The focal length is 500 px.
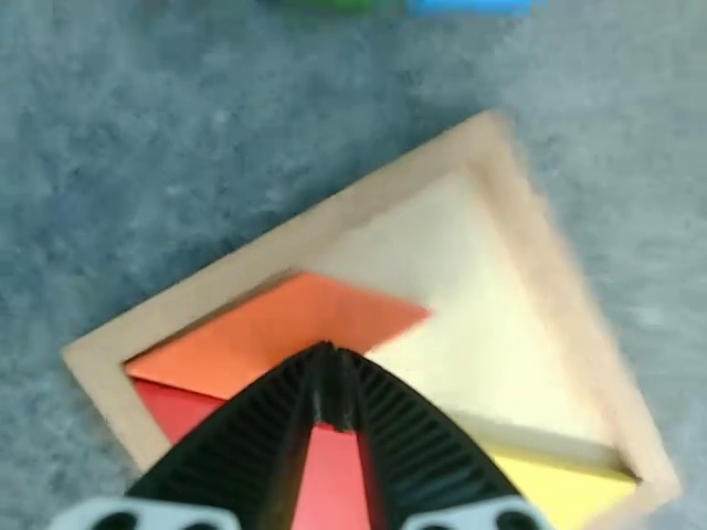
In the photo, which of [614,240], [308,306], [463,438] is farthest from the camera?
[614,240]

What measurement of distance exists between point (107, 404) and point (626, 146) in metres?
0.15

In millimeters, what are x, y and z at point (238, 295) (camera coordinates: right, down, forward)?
(-31, 7, 121)

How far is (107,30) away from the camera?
11.9 centimetres

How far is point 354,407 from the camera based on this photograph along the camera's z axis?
10.8 cm

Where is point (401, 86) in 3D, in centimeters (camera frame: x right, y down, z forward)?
(0.9, -4.7, 13.1)

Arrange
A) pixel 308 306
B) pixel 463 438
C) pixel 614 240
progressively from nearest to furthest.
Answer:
1. pixel 463 438
2. pixel 308 306
3. pixel 614 240

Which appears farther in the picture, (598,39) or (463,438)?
(598,39)

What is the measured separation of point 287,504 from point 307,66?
0.10m

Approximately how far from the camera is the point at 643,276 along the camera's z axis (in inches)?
5.77

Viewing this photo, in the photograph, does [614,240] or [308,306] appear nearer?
[308,306]

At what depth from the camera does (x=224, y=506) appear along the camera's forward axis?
7.7 cm

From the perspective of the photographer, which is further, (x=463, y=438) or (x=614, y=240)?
(x=614, y=240)

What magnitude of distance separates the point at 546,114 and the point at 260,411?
10.8cm

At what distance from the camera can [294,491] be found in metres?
0.10

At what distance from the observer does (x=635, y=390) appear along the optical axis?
5.87 inches

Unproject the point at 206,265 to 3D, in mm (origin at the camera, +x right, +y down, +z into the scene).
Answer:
(-41, 0, 127)

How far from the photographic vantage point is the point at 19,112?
11.7 cm

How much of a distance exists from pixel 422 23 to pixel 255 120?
0.05 m

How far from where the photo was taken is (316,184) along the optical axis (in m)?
0.13

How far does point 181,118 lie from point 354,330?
0.07 m

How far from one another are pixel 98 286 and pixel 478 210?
9.9 cm

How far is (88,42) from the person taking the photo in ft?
0.39
